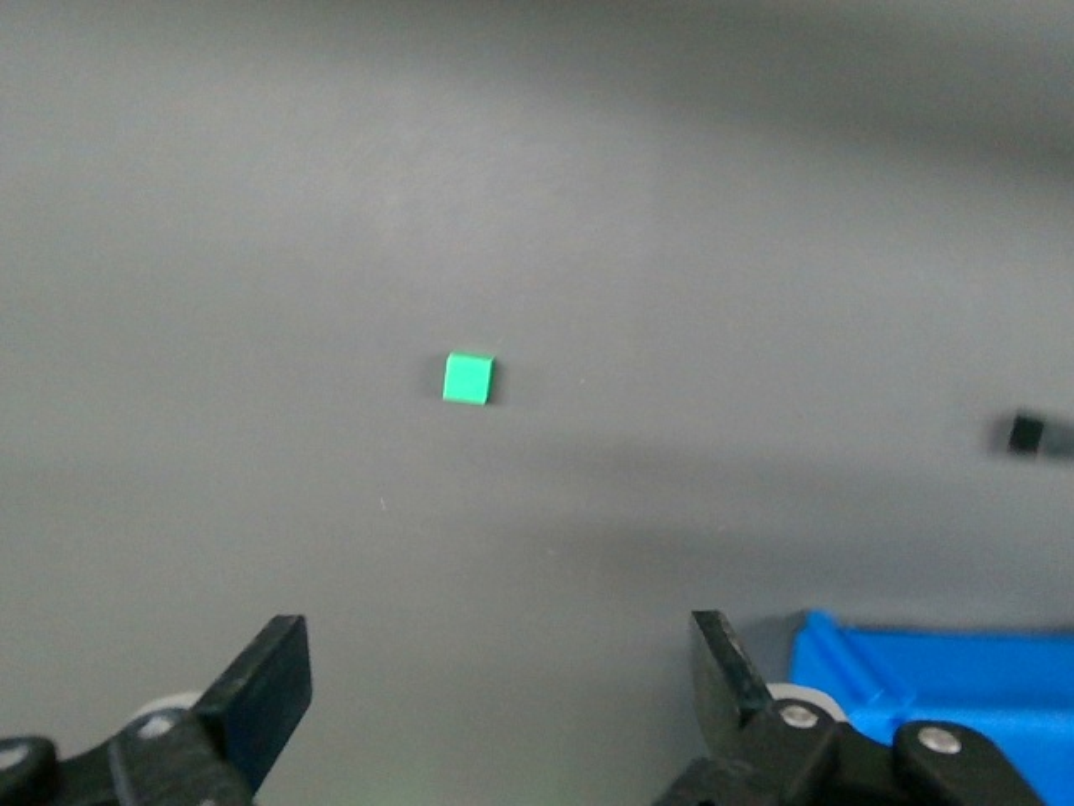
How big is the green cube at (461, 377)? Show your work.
True span ~ 3.9 cm
Edge pixels: (444, 376), (491, 381)
Span in pixels = sqrt((491 - 444)**2 + (381 - 376)**2) = 47 px
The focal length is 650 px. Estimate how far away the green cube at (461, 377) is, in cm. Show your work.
Distance from the camera = focal length * true span / span in pixels = 650 * 3.9 / 47 = 53.9 cm
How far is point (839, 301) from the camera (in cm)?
55.1
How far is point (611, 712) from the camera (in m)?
0.63
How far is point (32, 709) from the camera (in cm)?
64.1
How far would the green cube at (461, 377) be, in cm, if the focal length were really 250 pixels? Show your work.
Distance from the camera = focal length * true span / span in pixels = 250 * 3.9 / 47 = 20.7 cm
